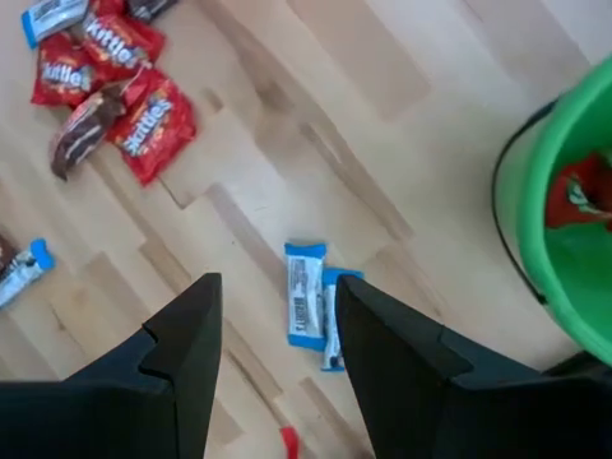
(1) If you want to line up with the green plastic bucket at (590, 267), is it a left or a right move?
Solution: right
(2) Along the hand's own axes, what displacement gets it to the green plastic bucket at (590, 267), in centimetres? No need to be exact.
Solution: 23 cm right, 7 cm down, 16 cm forward
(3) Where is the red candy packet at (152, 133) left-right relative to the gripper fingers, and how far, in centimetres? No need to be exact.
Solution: 10 cm left
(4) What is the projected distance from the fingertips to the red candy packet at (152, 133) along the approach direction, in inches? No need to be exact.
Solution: about 10 in
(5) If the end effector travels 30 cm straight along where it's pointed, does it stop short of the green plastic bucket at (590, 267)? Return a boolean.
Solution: false
